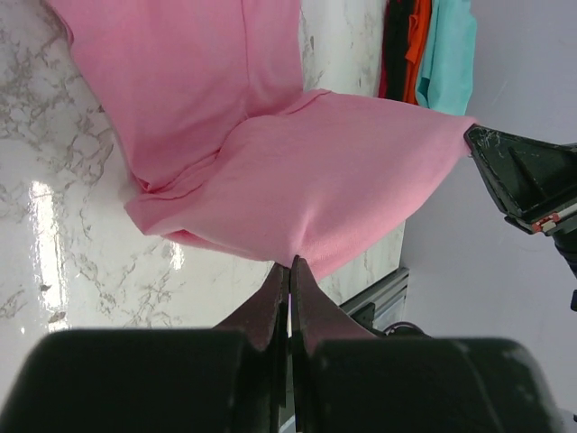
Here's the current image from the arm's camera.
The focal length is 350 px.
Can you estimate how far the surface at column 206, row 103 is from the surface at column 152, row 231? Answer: around 11.6 cm
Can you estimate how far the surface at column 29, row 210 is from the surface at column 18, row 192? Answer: around 1.3 cm
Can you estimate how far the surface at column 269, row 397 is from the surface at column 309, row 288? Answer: around 4.4 cm
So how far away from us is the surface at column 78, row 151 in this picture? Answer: around 23.6 cm
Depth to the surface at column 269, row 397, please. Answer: around 6.1 cm
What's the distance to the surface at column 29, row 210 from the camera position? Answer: around 22.0 cm
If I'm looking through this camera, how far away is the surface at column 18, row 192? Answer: around 21.4 cm
